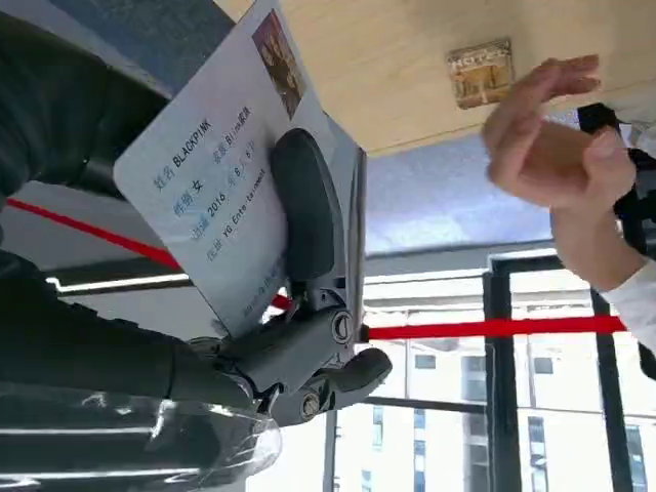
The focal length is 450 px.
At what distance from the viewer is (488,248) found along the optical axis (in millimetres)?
3291

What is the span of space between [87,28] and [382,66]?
4.485 feet

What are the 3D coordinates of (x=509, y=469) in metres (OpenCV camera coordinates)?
(1.163, 1.435, 2.849)

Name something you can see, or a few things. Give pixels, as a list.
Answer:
- card (219,189)

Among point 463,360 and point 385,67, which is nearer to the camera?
point 385,67

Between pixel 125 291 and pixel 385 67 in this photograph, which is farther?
pixel 125 291

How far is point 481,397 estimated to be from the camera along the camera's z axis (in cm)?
314.6

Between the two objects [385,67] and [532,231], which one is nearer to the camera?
[385,67]

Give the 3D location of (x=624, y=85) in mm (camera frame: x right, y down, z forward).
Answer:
(308, -166, 468)

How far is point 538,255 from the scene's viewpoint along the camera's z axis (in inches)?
125.19

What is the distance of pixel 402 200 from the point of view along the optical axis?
2580 mm

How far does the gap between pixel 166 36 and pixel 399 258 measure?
247.1 cm

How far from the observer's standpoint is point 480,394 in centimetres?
315.6

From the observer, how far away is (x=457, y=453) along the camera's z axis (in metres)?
3.063

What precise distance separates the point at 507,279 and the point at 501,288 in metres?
0.087

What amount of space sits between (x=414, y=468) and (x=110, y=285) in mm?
2682

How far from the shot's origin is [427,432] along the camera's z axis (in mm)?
3181

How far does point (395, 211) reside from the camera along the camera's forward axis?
2755 millimetres
